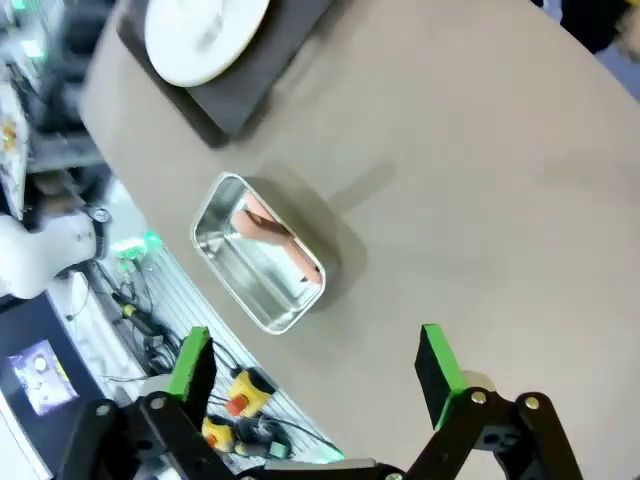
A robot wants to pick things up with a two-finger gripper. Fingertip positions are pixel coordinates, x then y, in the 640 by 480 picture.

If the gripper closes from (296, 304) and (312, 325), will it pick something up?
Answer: Yes

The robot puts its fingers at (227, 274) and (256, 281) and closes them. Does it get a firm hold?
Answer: No

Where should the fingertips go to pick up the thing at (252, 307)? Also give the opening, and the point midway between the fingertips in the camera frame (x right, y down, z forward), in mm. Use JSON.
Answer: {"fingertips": [[301, 299], [320, 319]], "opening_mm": 34, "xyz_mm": [-13, 76, 431]}

